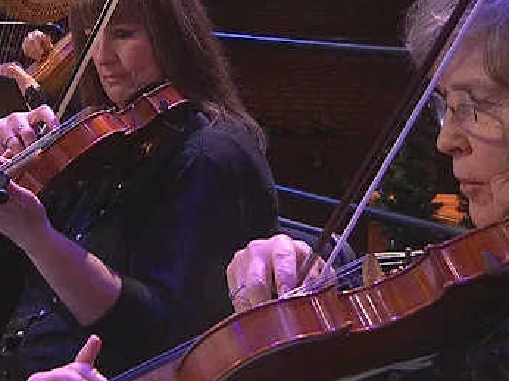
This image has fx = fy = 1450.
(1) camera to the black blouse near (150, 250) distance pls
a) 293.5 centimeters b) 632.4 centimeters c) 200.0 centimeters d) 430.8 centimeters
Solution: a)
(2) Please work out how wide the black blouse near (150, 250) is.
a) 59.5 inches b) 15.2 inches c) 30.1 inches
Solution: b)
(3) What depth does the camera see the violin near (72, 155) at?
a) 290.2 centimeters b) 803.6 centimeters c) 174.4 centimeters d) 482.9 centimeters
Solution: a)
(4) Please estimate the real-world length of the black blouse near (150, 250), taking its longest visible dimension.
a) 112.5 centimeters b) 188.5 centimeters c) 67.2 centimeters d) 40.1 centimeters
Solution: c)
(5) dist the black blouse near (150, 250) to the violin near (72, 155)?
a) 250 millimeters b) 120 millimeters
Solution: a)
